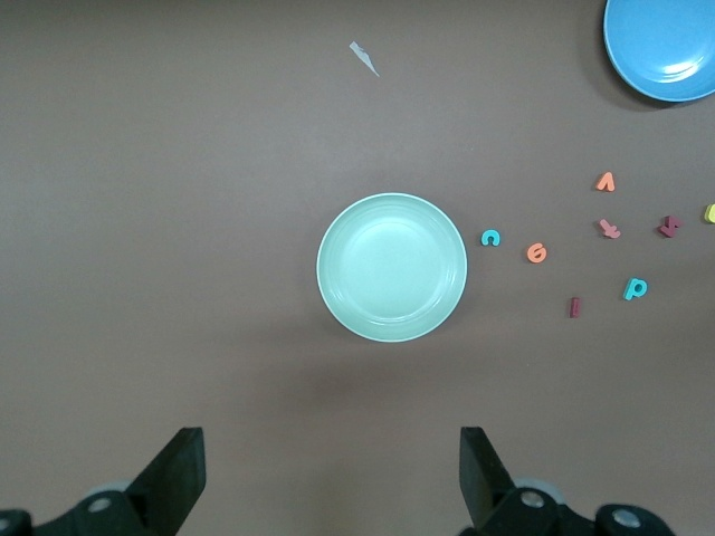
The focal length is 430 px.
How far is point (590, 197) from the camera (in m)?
0.585
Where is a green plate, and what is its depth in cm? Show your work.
Pixel: (392, 268)
Edge pixels: (316, 268), (467, 268)
Apparent size = 467 − 316 = 151 px
Physical size ≈ 19.8 cm
Depth = focal length × physical size / apparent size = 430 × 19.8 / 151 = 56.4 cm
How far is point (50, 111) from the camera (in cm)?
56.4
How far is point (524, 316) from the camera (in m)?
0.604
